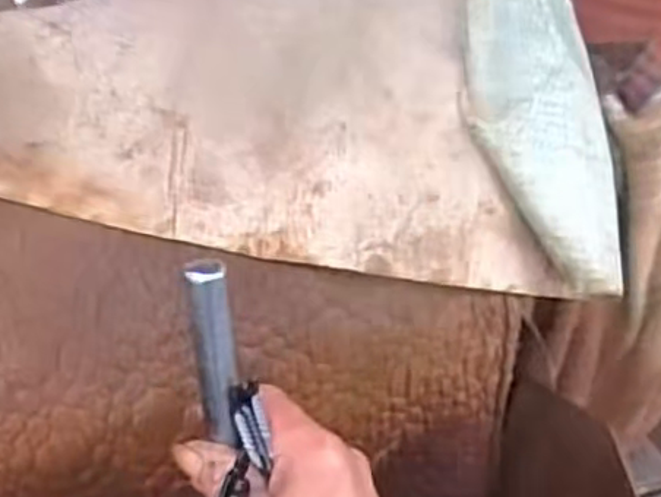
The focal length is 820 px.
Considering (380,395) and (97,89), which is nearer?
(97,89)

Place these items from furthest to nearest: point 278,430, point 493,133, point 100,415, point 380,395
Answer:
point 380,395 > point 493,133 > point 100,415 > point 278,430

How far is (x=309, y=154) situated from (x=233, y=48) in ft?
0.251

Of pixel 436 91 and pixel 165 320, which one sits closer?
pixel 165 320

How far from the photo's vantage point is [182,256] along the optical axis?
452 millimetres

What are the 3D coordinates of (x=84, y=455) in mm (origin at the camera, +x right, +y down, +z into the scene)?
(-138, 116, 454)

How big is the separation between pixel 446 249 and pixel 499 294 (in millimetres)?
59

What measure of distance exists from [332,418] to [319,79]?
0.213 meters

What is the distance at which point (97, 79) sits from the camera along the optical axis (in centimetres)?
45.7

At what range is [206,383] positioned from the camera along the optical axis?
38.5cm

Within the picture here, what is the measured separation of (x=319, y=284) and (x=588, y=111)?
207 mm

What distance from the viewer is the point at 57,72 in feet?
1.492

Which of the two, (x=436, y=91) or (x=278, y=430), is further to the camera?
(x=436, y=91)

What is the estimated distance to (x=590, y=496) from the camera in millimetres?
486

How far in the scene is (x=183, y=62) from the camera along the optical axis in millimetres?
469

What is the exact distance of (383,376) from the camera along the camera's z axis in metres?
0.544

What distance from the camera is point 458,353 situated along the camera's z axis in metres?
0.552

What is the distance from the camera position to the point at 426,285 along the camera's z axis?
1.693 ft

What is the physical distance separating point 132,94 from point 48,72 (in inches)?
1.87

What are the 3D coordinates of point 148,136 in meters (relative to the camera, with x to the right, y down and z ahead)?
(-0.101, -0.062, 0.454)

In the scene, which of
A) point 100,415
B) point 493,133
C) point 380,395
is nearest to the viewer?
point 100,415

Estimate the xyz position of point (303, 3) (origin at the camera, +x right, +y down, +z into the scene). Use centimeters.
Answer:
(-1.7, -15.1, 50.8)

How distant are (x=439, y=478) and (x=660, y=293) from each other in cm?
21.6
